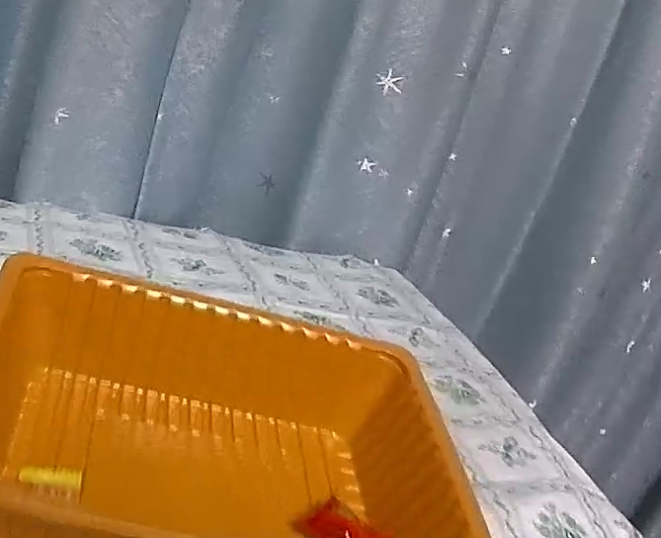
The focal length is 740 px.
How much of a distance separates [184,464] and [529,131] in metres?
0.76

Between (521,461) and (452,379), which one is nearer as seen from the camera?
(521,461)

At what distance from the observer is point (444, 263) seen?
1050mm

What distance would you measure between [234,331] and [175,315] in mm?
39

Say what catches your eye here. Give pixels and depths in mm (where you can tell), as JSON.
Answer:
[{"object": "orange tray", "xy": [51, 316], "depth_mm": 427}, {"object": "yellow sweet", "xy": [48, 477]}, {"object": "red sweet", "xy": [343, 531], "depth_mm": 386}]

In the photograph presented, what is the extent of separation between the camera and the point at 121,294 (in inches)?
17.16

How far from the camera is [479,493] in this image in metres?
0.51

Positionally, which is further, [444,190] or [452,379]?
[444,190]

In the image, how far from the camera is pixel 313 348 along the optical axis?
18.70 inches

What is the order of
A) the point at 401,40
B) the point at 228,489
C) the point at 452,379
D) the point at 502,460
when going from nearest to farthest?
1. the point at 228,489
2. the point at 502,460
3. the point at 452,379
4. the point at 401,40

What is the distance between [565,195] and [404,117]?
32.0 cm

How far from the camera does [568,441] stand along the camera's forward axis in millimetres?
1372

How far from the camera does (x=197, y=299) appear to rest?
455 mm

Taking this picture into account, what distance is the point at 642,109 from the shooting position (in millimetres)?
948

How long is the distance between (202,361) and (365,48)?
491 mm

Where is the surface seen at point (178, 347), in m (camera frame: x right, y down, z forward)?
(-0.095, 0.049, 0.452)

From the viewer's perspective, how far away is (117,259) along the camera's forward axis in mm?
642

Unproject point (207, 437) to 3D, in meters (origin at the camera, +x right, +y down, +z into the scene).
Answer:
(-0.074, 0.103, 0.439)
